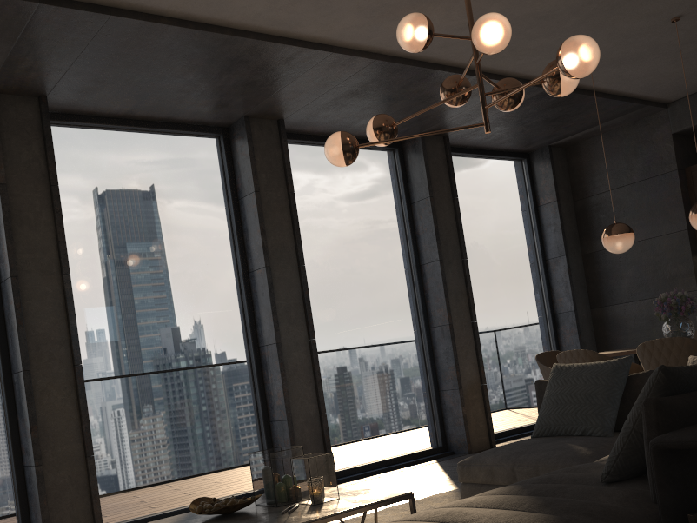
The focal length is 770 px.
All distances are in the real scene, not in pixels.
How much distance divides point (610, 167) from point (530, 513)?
6.56 m

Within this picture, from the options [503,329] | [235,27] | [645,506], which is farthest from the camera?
[503,329]

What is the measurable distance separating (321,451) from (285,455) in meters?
2.42

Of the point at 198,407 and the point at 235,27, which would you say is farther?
the point at 198,407

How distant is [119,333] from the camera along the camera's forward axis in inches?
214

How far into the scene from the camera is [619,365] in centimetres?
422

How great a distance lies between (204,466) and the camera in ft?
18.4

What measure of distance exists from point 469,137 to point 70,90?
4.00 m

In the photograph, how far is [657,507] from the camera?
246cm

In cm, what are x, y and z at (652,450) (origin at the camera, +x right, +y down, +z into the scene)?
(94, 59, 238)

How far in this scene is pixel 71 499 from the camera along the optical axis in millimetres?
4708

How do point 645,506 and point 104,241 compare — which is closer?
point 645,506

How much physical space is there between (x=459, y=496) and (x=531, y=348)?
3.66m

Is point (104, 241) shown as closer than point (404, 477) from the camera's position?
Yes

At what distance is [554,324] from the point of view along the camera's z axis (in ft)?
27.7

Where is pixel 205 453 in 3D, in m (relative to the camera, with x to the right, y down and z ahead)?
(-1.08, 1.45, 5.64)

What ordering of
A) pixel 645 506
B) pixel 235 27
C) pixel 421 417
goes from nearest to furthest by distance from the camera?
pixel 645 506 < pixel 235 27 < pixel 421 417

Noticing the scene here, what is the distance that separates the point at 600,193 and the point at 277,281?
13.5 ft

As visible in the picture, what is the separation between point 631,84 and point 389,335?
3066 mm

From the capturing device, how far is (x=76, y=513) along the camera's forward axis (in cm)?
471

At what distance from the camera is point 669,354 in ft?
16.1

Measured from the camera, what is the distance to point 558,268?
27.7 feet

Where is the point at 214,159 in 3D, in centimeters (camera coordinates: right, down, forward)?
(-108, -81, 623)
